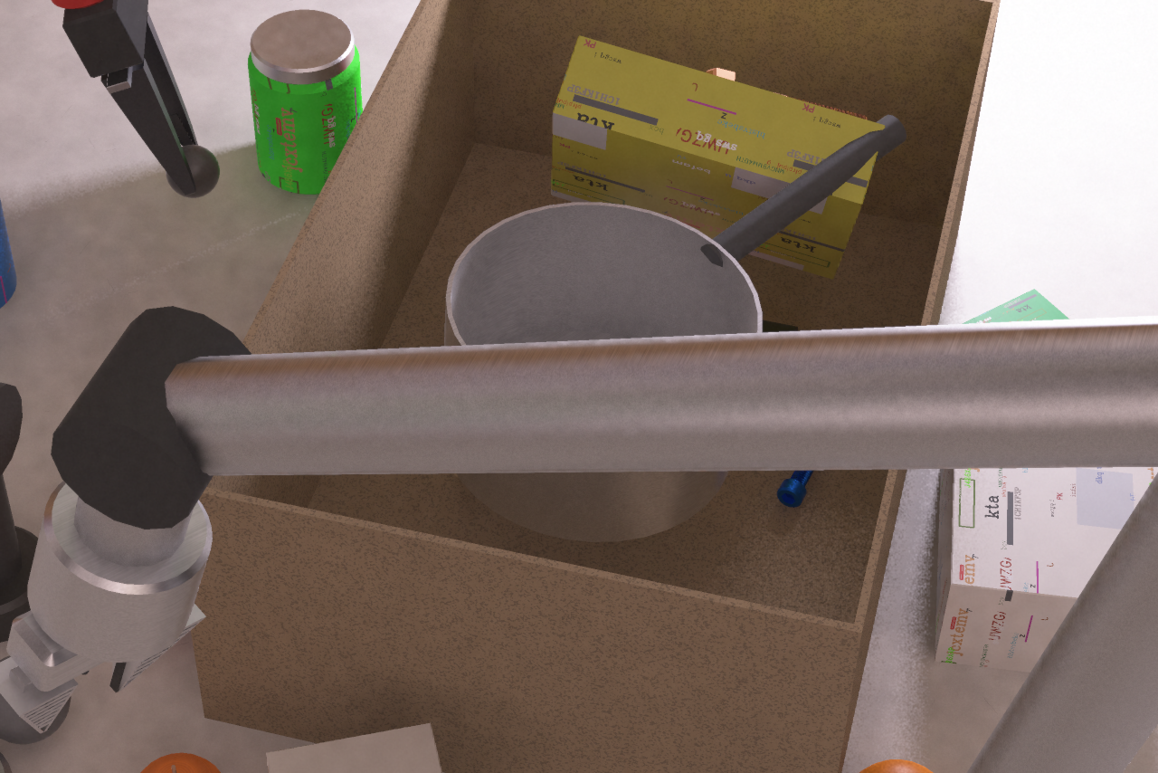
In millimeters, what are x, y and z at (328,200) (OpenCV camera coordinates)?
(-163, -121, 1498)

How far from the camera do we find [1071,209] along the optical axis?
1.83m

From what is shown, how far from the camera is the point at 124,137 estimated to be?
187.3 centimetres

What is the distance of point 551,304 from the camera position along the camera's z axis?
61.82 inches

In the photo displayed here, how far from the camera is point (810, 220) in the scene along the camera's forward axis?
5.241 feet

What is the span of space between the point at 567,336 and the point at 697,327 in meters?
0.10

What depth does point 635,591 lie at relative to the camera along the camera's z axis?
127.1 cm

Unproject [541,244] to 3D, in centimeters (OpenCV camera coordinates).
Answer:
(-2.5, -9.4, 152.9)

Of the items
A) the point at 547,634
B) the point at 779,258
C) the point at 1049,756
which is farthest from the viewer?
the point at 779,258

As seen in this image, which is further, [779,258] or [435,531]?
[779,258]

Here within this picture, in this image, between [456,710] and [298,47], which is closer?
[456,710]

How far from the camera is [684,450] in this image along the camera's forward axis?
0.81 meters

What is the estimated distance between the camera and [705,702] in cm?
132.5

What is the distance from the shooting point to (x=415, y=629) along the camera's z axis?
134.7 cm

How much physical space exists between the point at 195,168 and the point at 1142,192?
2.460 feet

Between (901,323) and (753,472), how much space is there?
195mm

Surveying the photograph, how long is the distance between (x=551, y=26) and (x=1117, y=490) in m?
0.57
